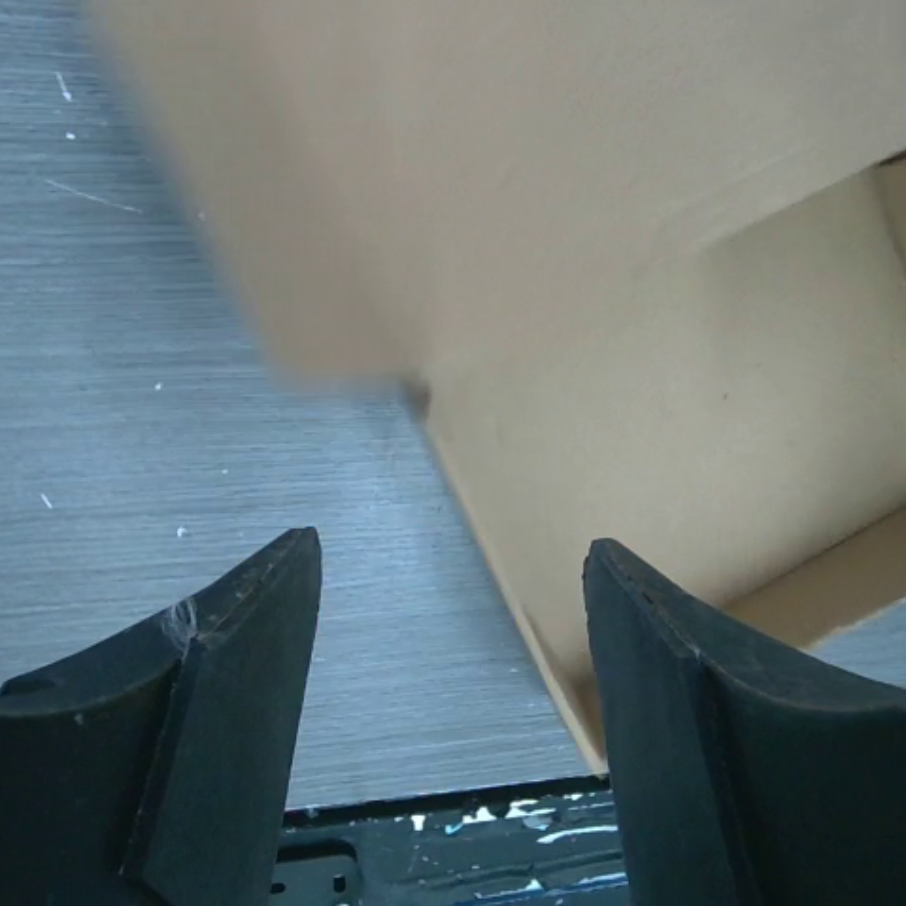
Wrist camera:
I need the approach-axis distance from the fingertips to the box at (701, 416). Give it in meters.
Roughly 0.16m.

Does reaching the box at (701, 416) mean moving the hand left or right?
From what I can see, right.

